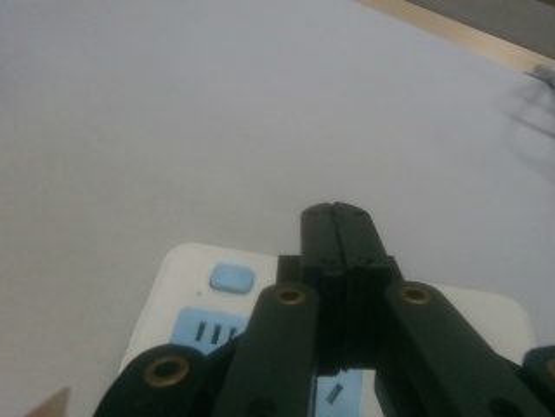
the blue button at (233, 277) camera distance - 162 mm
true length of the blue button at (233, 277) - 17 mm
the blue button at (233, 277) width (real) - 12 mm
